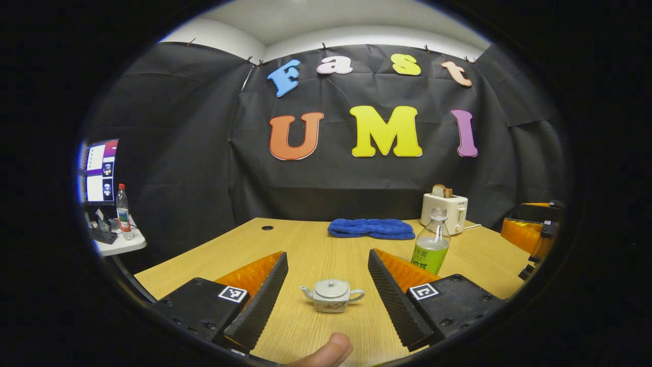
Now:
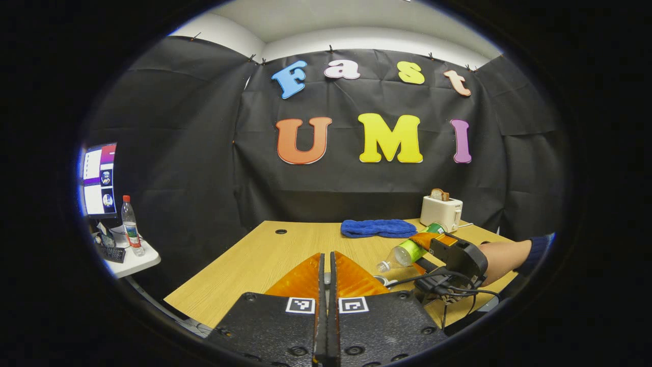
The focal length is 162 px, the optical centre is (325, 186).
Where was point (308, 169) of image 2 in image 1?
[299, 165]
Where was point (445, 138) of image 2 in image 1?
[447, 130]
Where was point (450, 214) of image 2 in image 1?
[453, 213]
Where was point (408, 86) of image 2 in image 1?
[403, 77]
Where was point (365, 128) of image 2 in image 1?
[357, 121]
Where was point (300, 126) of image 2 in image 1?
[292, 122]
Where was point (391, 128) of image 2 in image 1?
[385, 120]
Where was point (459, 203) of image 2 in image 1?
[464, 200]
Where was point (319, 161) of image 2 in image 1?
[310, 157]
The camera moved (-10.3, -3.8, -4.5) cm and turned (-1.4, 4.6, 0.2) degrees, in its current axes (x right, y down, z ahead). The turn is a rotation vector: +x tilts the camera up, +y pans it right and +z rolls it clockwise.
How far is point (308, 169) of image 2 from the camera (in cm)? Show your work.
Same point in image 1: (299, 165)
Lens distortion: small
With the camera's turn undone = (299, 165) rotated by (1.4, -4.6, -0.2) degrees = (285, 161)
Shift in x = 285 - 308 = -23 px
Pixels from centre = 285 - 325 = -40 px
Depth = (focal length * move right - pixels from centre * move ahead) / shift = (162 * (-10.3) - (-40) * (-4.5)) / (-23) = (-1668.6 - 180) / (-23) = -1848.6 / (-23) = 80.4 cm
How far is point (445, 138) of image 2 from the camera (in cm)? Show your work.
Same point in image 1: (447, 130)
Lens distortion: too large to triangulate
Depth ≈ 68.0 cm
